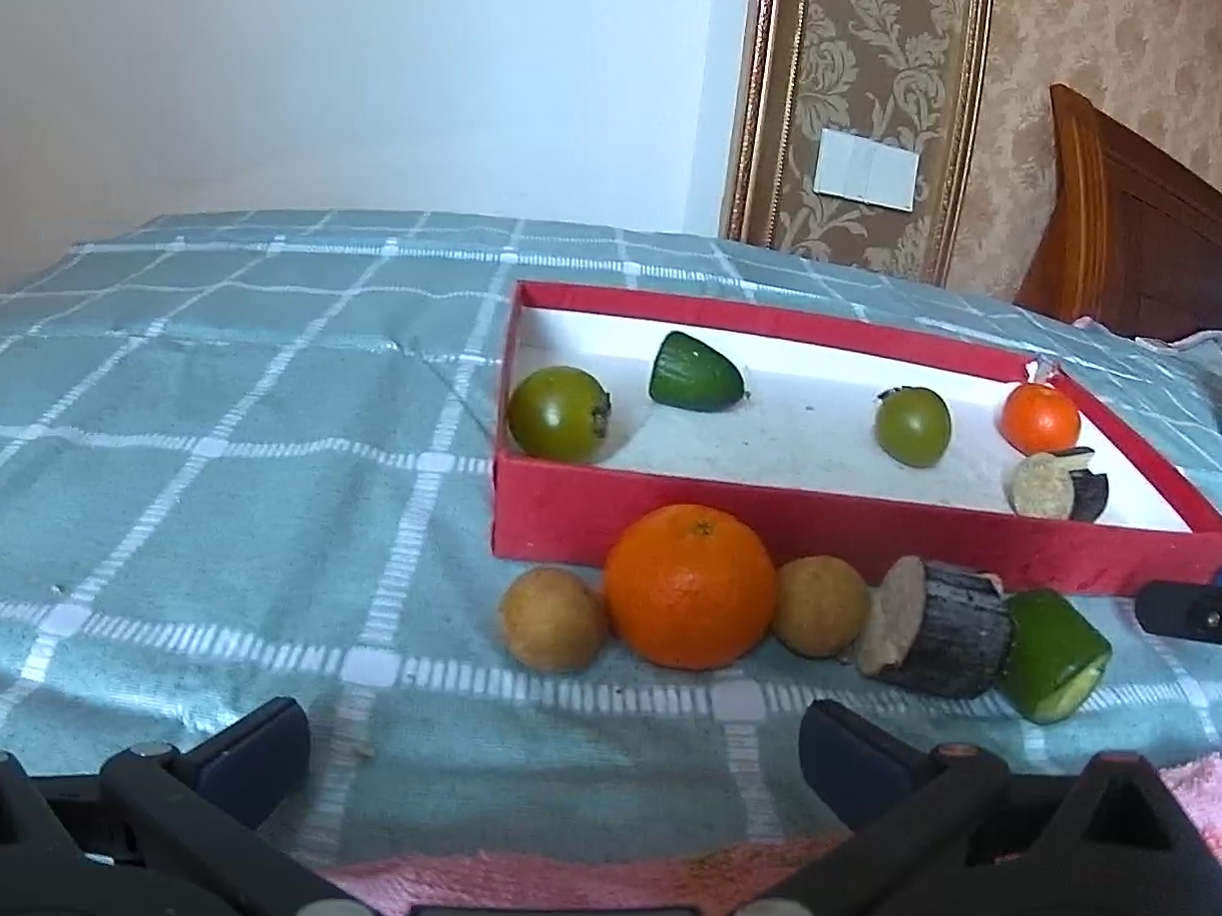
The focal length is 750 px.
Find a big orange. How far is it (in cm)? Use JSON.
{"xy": [689, 582], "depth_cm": 17.3}
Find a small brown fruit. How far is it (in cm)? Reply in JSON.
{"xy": [550, 614], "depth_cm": 17.2}
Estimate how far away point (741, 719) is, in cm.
17.5
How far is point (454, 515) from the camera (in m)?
0.239
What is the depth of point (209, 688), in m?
0.162
